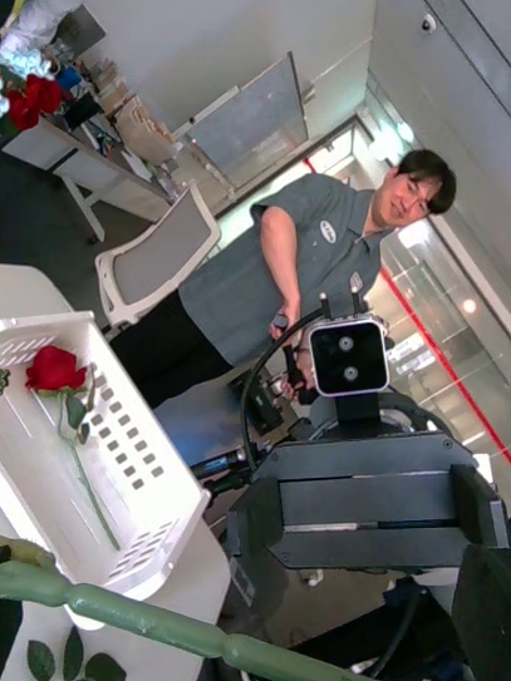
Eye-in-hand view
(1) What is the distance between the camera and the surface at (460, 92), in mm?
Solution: Approximately 3455 mm.
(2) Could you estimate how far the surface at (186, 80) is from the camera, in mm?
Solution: Approximately 3056 mm.
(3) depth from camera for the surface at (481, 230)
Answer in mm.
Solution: Approximately 4630 mm.
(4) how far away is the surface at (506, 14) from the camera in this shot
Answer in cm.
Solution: Approximately 261.1 cm.
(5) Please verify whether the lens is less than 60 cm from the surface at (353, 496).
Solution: Yep.
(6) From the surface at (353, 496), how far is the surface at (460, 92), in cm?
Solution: Approximately 395.6 cm.
